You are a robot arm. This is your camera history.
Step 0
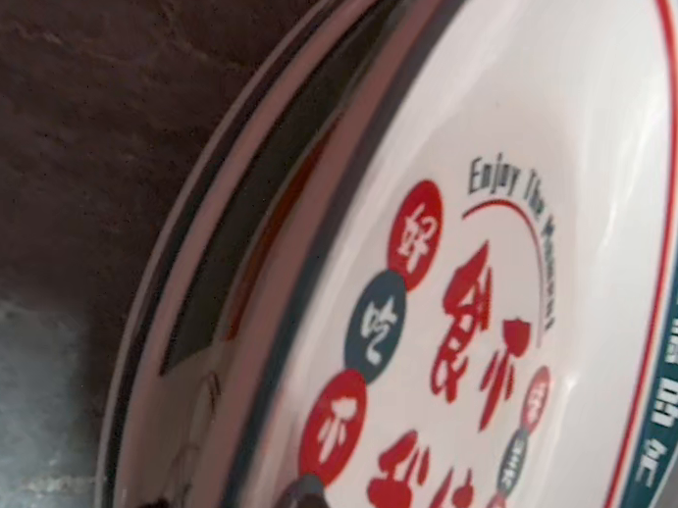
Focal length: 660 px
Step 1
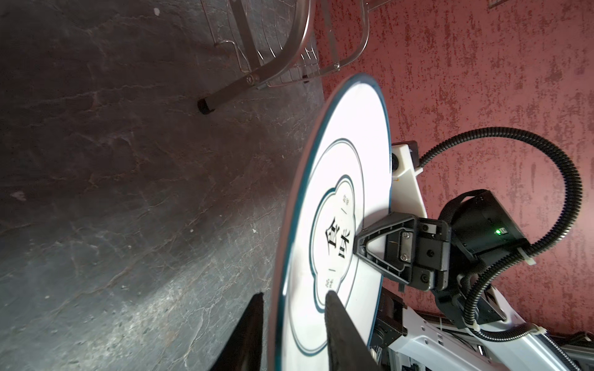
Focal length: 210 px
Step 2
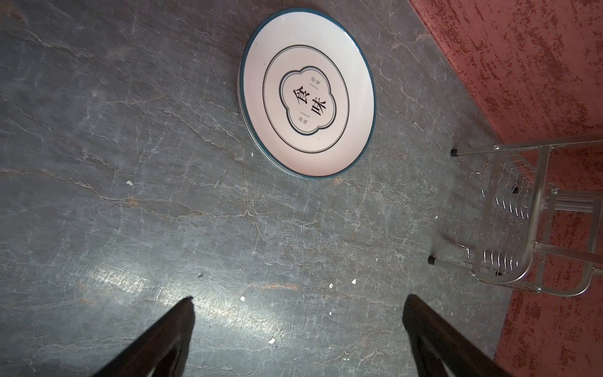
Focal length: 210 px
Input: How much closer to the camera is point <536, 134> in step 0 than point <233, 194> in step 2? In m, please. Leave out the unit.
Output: 0.120
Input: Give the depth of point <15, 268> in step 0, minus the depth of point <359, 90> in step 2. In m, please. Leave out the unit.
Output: -0.218
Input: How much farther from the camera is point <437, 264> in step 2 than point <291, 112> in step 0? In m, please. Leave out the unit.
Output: 0.367
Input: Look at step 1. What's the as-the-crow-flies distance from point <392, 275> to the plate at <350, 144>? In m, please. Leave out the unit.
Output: 0.132
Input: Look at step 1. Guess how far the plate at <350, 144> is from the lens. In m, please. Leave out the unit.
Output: 0.146
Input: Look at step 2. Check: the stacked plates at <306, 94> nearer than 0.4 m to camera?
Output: yes
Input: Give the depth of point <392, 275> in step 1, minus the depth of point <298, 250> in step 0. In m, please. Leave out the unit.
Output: 0.123
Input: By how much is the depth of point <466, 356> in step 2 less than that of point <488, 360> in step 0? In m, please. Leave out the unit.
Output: 0.113
